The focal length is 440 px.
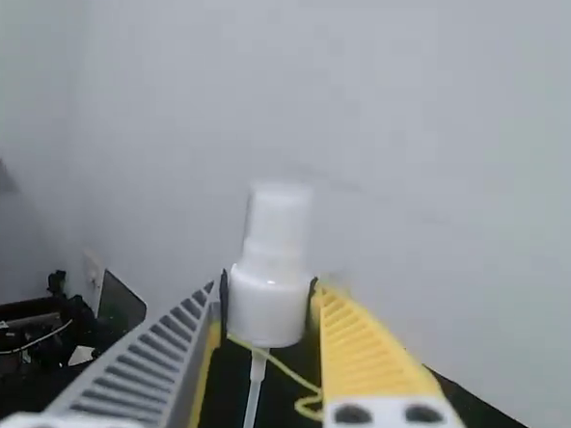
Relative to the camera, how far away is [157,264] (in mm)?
1120

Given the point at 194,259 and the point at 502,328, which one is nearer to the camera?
the point at 502,328

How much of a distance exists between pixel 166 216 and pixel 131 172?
173 mm

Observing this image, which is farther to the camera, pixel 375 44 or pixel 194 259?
pixel 194 259

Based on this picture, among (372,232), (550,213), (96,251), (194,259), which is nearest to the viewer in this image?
(550,213)

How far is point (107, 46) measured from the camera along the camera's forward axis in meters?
1.130

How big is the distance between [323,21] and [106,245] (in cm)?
87.0

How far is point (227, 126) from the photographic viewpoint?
0.919 m

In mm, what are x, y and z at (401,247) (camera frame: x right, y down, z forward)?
(185, 53, 706)

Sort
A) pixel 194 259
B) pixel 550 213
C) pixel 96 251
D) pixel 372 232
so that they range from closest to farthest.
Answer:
pixel 550 213 → pixel 372 232 → pixel 194 259 → pixel 96 251

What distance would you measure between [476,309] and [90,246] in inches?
42.58

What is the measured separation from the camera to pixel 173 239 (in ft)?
3.502

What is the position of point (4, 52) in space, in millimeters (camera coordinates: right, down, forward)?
(-914, -525, 1391)

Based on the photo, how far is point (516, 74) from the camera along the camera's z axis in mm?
581

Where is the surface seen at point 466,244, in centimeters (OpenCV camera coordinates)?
(26.1, 4.4, 64.7)

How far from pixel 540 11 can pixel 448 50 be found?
4.60 inches

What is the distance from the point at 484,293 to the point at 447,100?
28.1 cm

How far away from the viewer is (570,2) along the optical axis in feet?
1.754

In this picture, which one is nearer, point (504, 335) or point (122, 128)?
point (504, 335)

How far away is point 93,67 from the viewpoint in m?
1.174

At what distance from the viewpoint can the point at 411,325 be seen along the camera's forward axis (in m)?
0.712

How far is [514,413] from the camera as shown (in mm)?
637

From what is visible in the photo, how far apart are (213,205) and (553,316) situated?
0.653 meters
